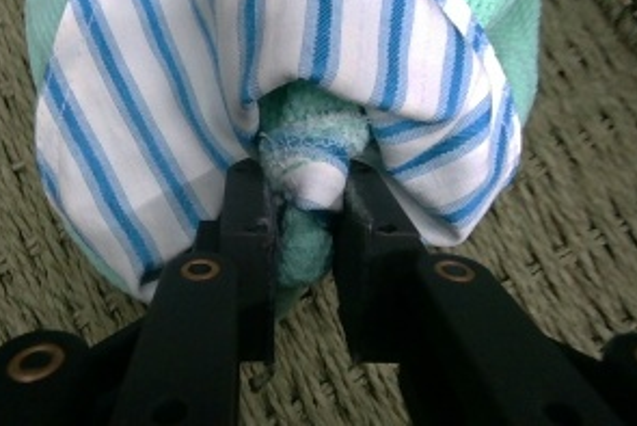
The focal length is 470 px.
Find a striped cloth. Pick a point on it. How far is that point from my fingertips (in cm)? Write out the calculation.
Where the fingertips would meet: at (297, 197), depth ~ 11.4 cm
Striped cloth: at (236, 1), depth ~ 8.5 cm
Forward = object depth - fingertip depth = 8.5 - 11.4 = -2.9 cm
Right of the fingertips ~ -1.3 cm
Down from the fingertips ~ -3.8 cm
Straight-line distance = sqrt(forward**2 + right**2 + down**2) = sqrt((-2.9)**2 + (-1.3)**2 + (-3.8)**2) = 5.0 cm
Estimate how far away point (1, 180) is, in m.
0.149
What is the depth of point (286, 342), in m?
0.143
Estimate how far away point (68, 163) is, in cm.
9.9
